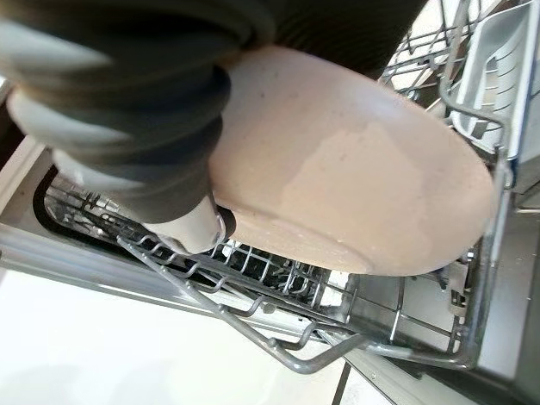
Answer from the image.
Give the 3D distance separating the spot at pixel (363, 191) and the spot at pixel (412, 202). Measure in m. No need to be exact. Around 0.02 m, point to point.
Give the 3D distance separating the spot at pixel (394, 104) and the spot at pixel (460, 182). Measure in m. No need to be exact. Around 0.05 m, point to point.
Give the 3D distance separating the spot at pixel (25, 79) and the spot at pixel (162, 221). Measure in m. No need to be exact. Around 0.05 m, point to point.
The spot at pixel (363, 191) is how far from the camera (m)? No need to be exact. The depth is 0.10 m.
